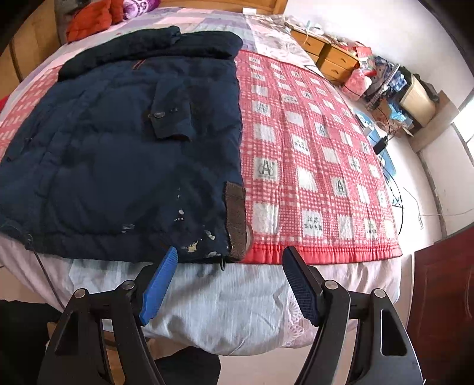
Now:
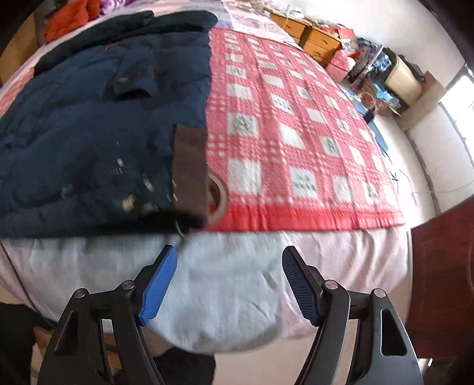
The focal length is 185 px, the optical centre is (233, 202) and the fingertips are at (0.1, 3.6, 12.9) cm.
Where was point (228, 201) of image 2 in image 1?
[252, 240]
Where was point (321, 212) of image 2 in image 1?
[324, 249]
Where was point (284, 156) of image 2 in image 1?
[299, 200]
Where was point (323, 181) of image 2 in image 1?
[329, 222]
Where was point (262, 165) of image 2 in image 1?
[280, 209]
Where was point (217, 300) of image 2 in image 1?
[237, 315]
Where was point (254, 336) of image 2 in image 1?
[261, 343]
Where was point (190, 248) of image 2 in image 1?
[220, 275]
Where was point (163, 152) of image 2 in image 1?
[219, 209]
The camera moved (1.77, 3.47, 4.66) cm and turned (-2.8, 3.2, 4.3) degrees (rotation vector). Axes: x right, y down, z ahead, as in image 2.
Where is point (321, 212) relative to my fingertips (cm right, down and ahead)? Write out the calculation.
Match in image 1: (324, 249)
Lens distortion: too large to triangulate
Depth ≈ 20.9 cm
Right of the camera ≈ 10.9 cm
Down from the camera ≈ 1.2 cm
From the fingertips = (right, down, depth) − fingertips = (10.9, 1.2, 20.9) − (0.1, 3.6, 12.9) = (10.8, -2.4, 8.0) cm
Between the fingers? no
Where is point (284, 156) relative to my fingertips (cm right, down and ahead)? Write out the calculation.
Match in image 1: (299, 200)
Lens distortion: small
Without the rotation = (299, 200) rotated by (2.8, -3.2, -4.3) degrees = (287, 187)
Disparity in y = 187 − 156 = 31 px
Pixels from centre = 187 − 202 = -15 px
Depth = (focal length × move down − pixels from centre × move ahead) ÷ disparity = (185 × 3.47 − (-15) × 4.66) ÷ 31 = (641.95 − (-69.9)) ÷ 31 = 711.85 ÷ 31 = 23.0 cm
Right of the camera ≈ 6.8 cm
Down from the camera ≈ -6.1 cm
From the fingertips = (right, down, depth) − fingertips = (6.8, -6.1, 23.0) − (0.1, 3.6, 12.9) = (6.7, -9.7, 10.1) cm
Between the fingers? no
